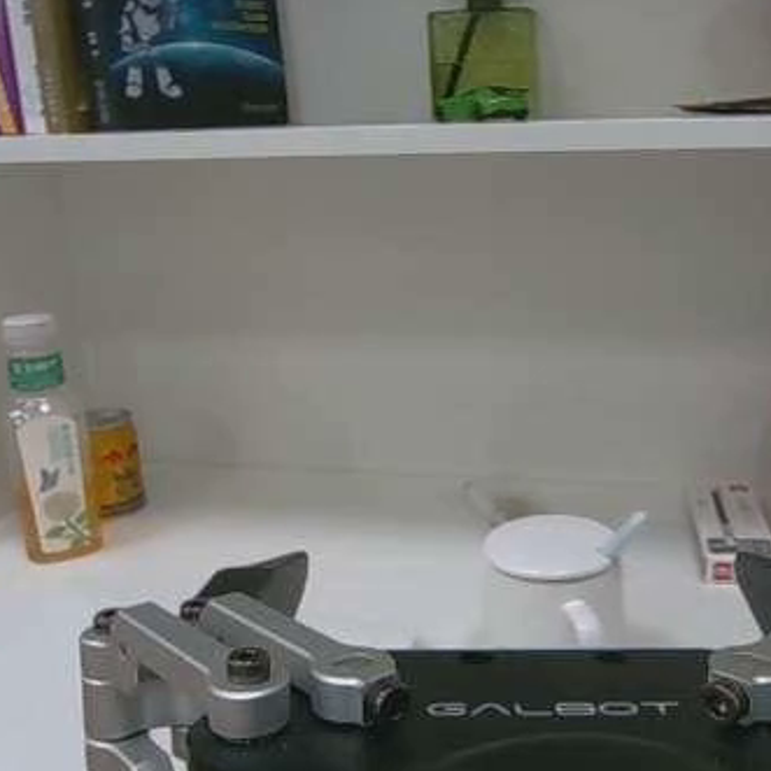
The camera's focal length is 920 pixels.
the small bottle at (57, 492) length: 20.5cm
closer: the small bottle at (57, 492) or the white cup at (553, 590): The white cup
